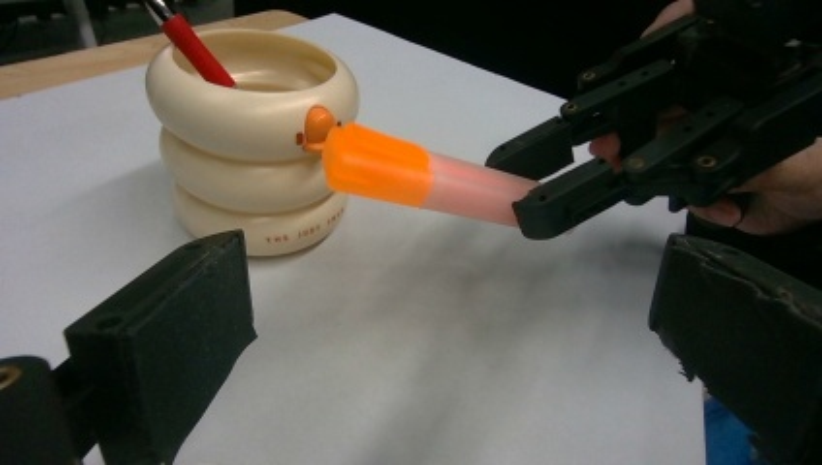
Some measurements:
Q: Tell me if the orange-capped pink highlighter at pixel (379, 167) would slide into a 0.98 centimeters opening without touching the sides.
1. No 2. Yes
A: 1
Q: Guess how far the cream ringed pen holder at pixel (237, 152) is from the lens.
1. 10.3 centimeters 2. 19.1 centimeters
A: 2
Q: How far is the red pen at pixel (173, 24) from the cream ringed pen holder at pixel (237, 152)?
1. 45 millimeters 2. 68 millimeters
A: 2
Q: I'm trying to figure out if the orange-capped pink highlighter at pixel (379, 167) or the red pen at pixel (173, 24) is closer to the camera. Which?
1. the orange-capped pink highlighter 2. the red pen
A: 1
